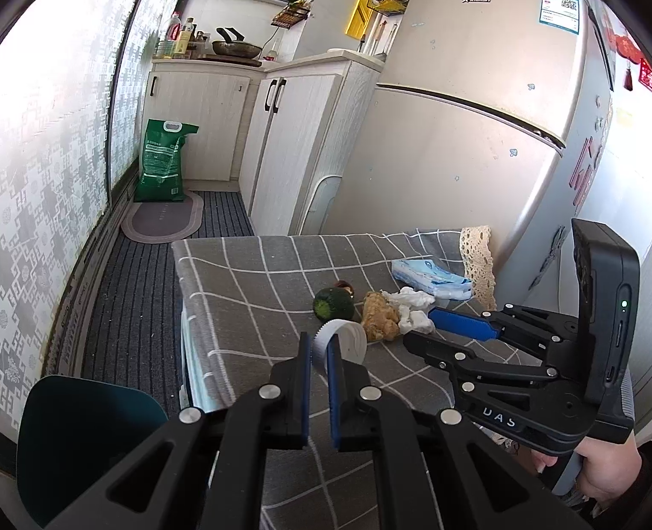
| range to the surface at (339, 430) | 6.5 centimetres |
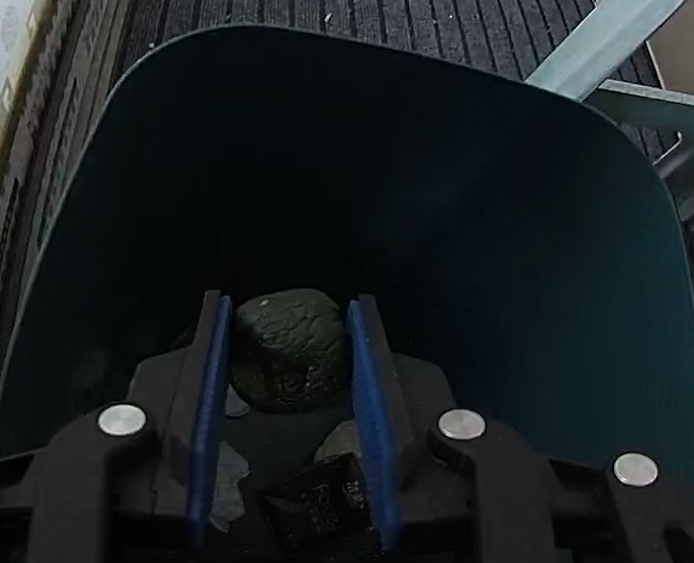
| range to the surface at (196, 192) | 25.7 centimetres |
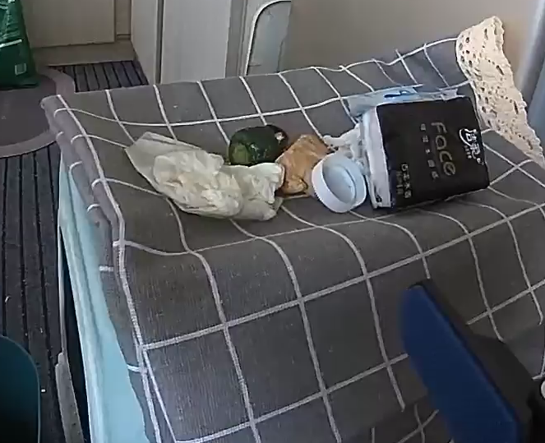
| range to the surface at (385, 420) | 21.6 centimetres |
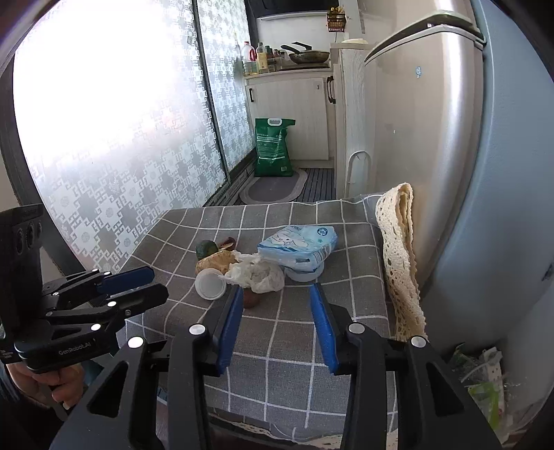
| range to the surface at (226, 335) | 7.7 centimetres |
